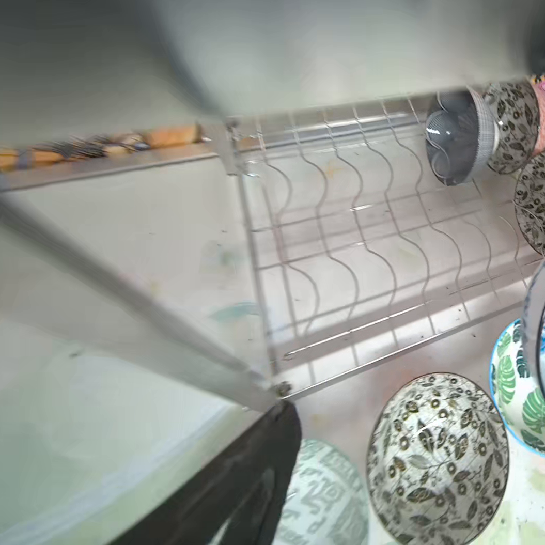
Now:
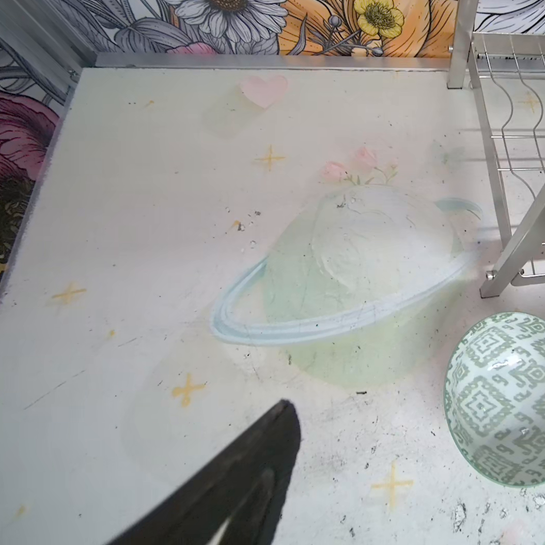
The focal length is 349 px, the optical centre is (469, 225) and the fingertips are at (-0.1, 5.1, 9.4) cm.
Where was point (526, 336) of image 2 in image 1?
[309, 456]
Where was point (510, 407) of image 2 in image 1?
[303, 543]
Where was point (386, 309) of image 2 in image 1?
[139, 473]
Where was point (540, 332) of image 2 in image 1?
[319, 451]
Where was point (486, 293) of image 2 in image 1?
[274, 413]
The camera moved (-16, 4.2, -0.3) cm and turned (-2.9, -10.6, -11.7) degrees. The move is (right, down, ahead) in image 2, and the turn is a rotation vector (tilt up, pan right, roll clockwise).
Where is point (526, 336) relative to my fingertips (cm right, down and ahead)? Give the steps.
Match in image 1: (309, 456)
Lens distortion: small
Without the rotation = (309, 456) rotated by (2.9, 10.6, 11.7) degrees = (348, 389)
Shift in x = 348 - 526 = -178 px
Pixels from centre = 348 - 469 = -121 px
Depth = (focal length * move right - pixels from centre * move ahead) / shift = (349 * (-16) - (-121) * (-0.3)) / (-178) = (-5584 - 36.3) / (-178) = -5620.3 / (-178) = 31.6 cm
Right of the camera ~ 5.2 cm
Down from the camera ~ 9.4 cm
From the fingertips = (right, down, depth) - fingertips = (5.2, 9.4, 31.6) - (-0.1, 5.1, 9.4) = (5.3, 4.3, 22.2) cm
Between the fingers? no
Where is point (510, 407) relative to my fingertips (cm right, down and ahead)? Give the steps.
Match in image 1: (303, 543)
Lens distortion: small
Without the rotation = (303, 543) rotated by (2.9, 10.6, 11.7) degrees = (330, 461)
Shift in x = 330 - 510 = -180 px
Pixels from centre = 330 - 469 = -139 px
Depth = (focal length * move right - pixels from centre * move ahead) / shift = (349 * (-16) - (-139) * (-0.3)) / (-180) = (-5584 - 41.7) / (-180) = -5625.7 / (-180) = 31.3 cm
Right of the camera ~ 3.6 cm
Down from the camera ~ 15.3 cm
From the fingertips = (right, down, depth) - fingertips = (3.6, 15.3, 31.3) - (-0.1, 5.1, 9.4) = (3.7, 10.2, 21.9) cm
Between the fingers? no
